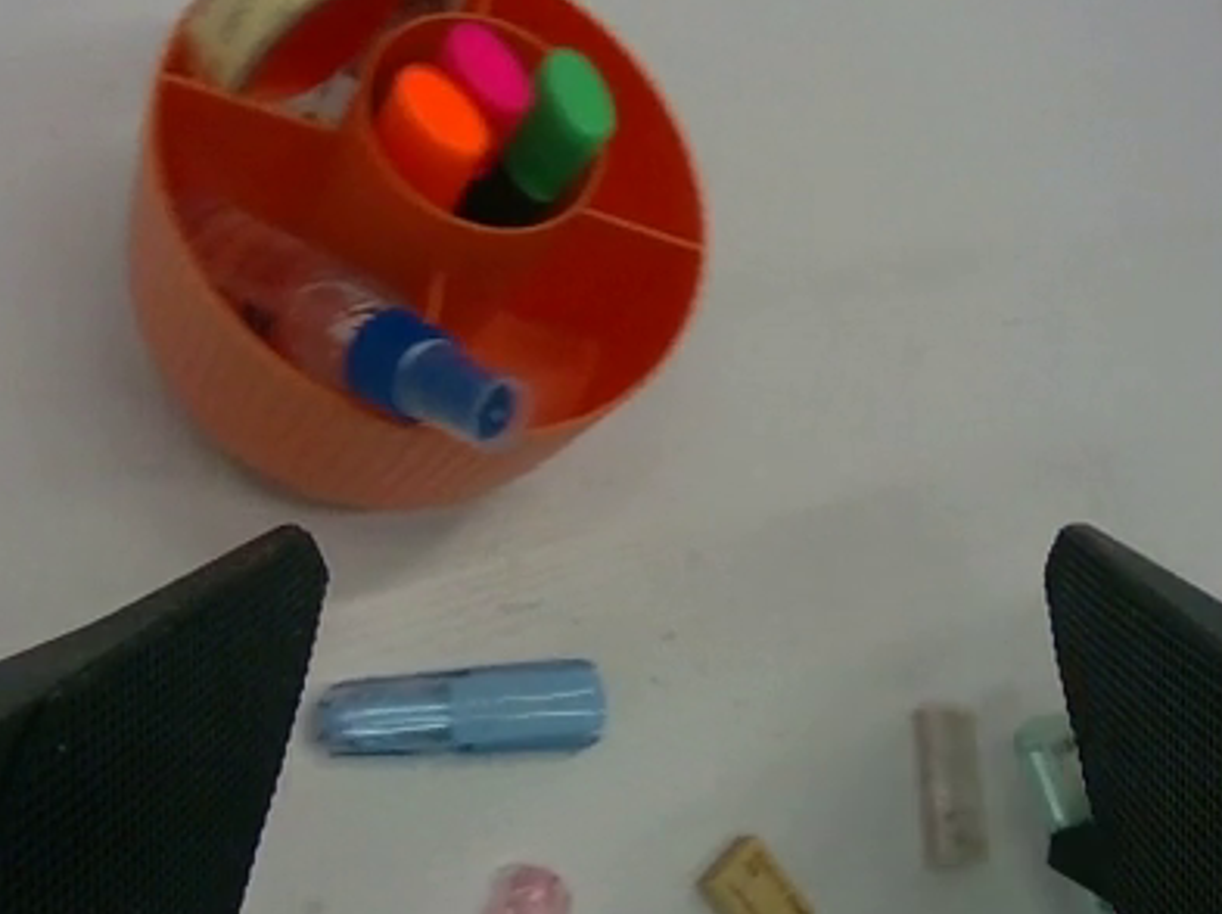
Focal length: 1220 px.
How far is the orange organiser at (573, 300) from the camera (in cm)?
33.1
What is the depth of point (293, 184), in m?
0.308
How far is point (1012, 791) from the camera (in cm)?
45.1
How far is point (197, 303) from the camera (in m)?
0.276
